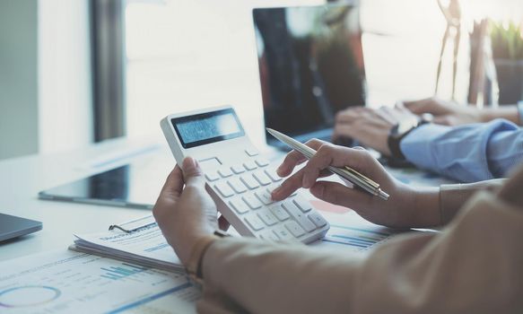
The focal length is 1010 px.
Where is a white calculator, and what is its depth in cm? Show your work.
Location: (241, 177)
Edges: (175, 114), (311, 241)
Apparent size = √((311 - 175)² + (241 - 114)²) = 186 px
Real size ≈ 18.0 cm
Depth = focal length × real size / apparent size = 1010 × 18.0 / 186 = 97.7 cm
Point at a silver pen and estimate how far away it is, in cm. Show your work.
Location: (336, 170)
Edges: (265, 128), (388, 196)
Apparent size = √((388 - 265)² + (196 - 128)²) = 141 px
Real size ≈ 13.4 cm
Depth = focal length × real size / apparent size = 1010 × 13.4 / 141 = 96.0 cm
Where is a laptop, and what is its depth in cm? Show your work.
Location: (309, 67)
Edges: (303, 141), (314, 6)
Apparent size = √((314 - 303)² + (141 - 6)²) = 135 px
Real size ≈ 19.6 cm
Depth = focal length × real size / apparent size = 1010 × 19.6 / 135 = 146.6 cm
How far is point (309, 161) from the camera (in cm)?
98.2
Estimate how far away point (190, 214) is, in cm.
86.2
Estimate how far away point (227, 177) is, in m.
0.964
